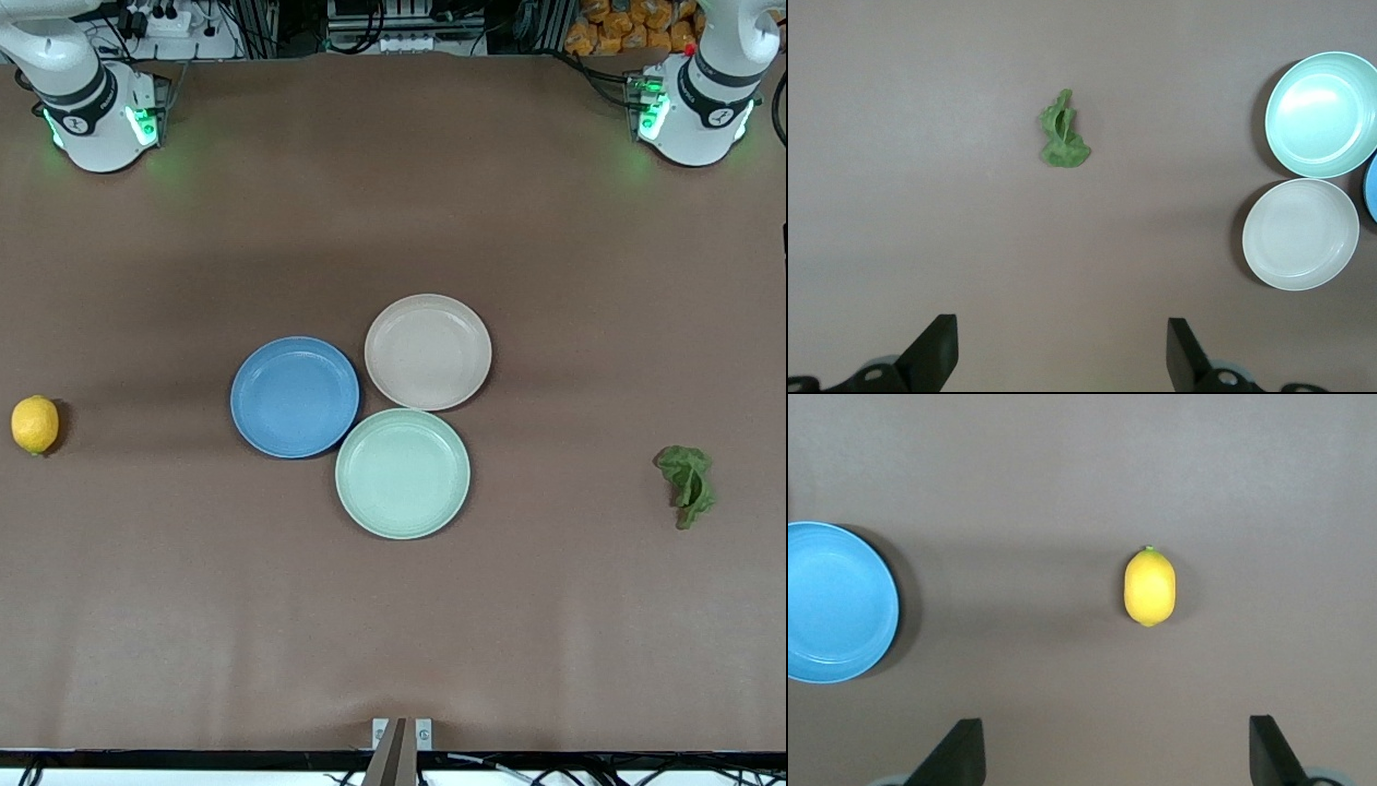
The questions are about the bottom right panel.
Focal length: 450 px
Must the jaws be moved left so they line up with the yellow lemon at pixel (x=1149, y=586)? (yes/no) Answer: no
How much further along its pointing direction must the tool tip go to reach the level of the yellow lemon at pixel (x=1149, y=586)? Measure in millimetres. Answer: 337 millimetres
